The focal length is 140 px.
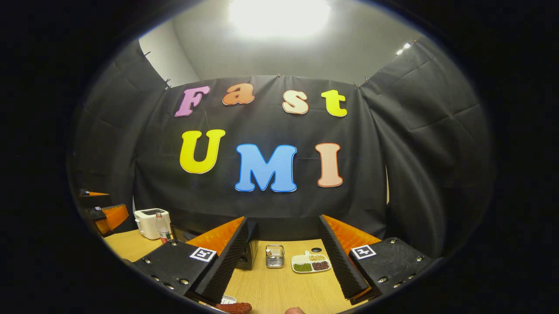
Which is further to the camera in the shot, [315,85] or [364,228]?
[315,85]

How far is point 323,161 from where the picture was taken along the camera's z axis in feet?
2.594

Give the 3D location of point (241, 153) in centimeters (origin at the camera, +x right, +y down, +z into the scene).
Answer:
(-22.7, -3.9, 78.1)

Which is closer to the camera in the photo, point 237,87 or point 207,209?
point 207,209

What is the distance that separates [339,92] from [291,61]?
1415 millimetres

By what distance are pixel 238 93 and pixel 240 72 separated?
1597 millimetres

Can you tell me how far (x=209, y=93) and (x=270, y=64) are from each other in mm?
1522

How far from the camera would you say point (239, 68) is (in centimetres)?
181.0

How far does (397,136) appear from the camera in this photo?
650 mm

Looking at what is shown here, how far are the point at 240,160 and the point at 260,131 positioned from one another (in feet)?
0.763

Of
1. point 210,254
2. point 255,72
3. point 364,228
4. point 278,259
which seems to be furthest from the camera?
point 255,72

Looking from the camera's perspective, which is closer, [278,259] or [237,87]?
[278,259]

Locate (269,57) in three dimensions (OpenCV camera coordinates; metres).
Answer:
(-0.175, -1.815, 1.626)

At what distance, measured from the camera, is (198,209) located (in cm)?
70.1

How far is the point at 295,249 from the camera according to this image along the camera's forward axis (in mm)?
566

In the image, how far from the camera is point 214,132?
2.646ft

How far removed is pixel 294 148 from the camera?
0.798 metres

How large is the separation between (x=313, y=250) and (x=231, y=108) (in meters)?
1.069

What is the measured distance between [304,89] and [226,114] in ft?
1.982

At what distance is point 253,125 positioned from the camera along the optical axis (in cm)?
82.5

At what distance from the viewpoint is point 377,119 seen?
81.4cm

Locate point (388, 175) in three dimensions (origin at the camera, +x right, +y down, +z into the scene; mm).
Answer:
(694, 116, 706)

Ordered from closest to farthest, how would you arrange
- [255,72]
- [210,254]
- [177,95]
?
[210,254] < [177,95] < [255,72]
